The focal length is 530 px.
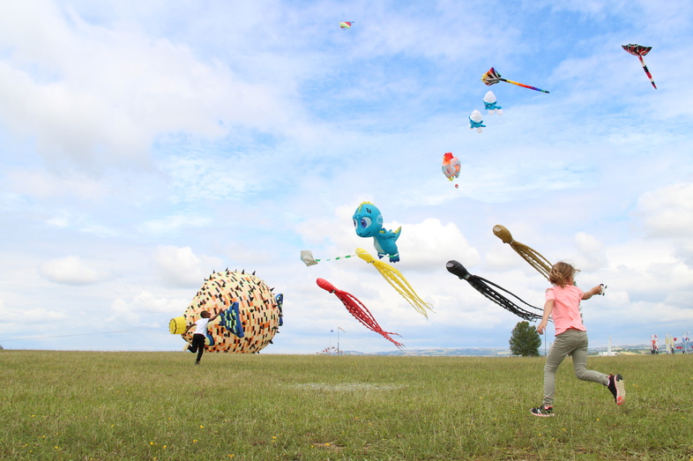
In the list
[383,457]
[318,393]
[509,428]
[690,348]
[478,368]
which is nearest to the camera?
[383,457]

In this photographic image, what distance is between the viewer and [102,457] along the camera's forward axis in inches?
207

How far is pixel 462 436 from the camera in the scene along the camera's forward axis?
566 centimetres

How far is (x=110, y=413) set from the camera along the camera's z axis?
23.2ft

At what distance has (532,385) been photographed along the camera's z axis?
10.1 meters

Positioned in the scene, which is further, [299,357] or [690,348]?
[690,348]

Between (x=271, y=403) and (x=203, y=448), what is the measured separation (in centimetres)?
255

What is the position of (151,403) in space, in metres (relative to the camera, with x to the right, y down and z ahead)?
(-2.96, 2.62, 7.98)

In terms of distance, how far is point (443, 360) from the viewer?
1892 centimetres

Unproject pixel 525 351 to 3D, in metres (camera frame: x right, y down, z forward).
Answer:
(13.24, 8.97, 38.91)

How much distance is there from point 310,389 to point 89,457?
5139mm

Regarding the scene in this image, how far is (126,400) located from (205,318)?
7149 mm

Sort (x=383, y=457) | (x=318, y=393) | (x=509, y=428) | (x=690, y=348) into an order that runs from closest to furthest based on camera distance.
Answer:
(x=383, y=457)
(x=509, y=428)
(x=318, y=393)
(x=690, y=348)

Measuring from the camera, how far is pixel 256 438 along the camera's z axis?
5.85 metres

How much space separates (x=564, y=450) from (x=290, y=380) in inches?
294

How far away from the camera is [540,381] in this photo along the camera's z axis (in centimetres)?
1093

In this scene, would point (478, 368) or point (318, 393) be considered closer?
point (318, 393)

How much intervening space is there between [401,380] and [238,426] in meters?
5.93

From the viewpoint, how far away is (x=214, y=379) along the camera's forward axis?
11280mm

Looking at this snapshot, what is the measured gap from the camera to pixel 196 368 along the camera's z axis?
1391 centimetres

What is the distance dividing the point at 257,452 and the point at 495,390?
5453mm

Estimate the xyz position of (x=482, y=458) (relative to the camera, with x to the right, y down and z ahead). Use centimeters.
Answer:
(133, 223, 512)

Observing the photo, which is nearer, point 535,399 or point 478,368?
point 535,399
